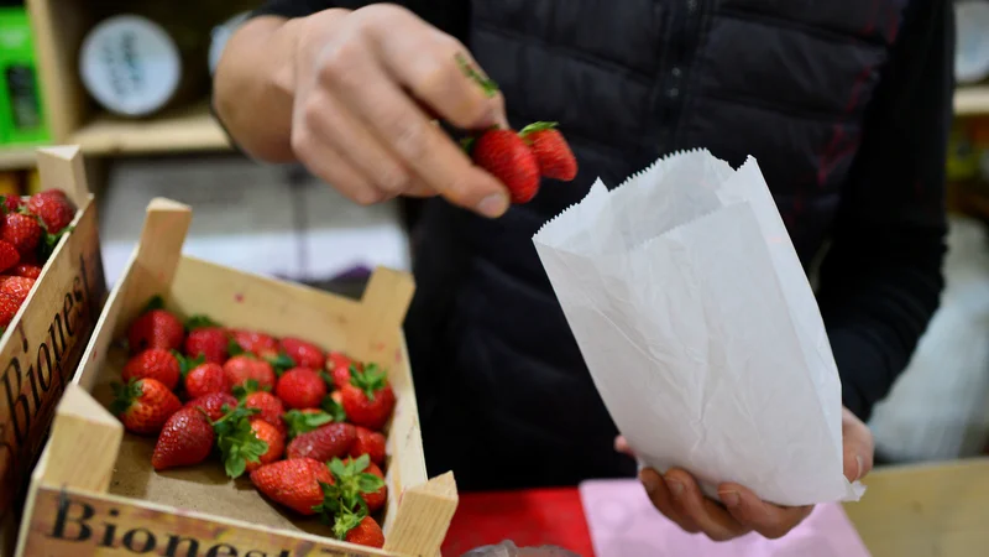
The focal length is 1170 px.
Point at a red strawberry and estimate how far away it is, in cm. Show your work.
Position in the image: (294, 483)
Endpoints: (251, 478), (331, 484)
Apparent size = sqrt((331 - 251)^2 + (484 - 478)^2) = 80 px
Physical size: about 4.1 cm
Depth = focal length * physical size / apparent size = 1170 * 4.1 / 80 = 60.0 cm
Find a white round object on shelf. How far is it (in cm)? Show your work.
Position in the image: (130, 64)
Endpoints: (89, 34), (171, 97)
Apparent size = sqrt((171 - 89)^2 + (97 - 34)^2) = 103 px
Physical size: about 11.0 cm
Depth = focal length * physical size / apparent size = 1170 * 11.0 / 103 = 125.0 cm
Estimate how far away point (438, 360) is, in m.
0.92
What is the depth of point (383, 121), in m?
0.51
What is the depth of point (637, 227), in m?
0.59
